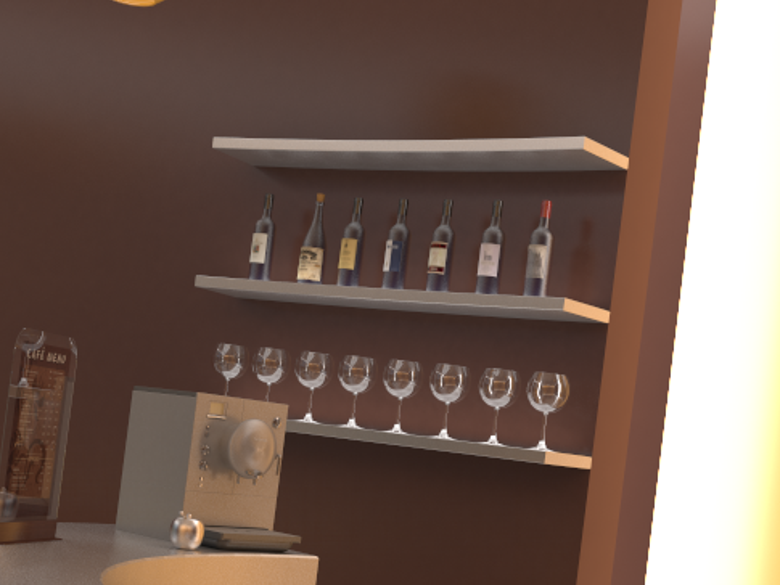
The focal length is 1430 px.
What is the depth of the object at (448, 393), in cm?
423.7
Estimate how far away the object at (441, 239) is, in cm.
428.9
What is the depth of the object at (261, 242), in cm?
459.4
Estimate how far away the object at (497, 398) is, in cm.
414.7
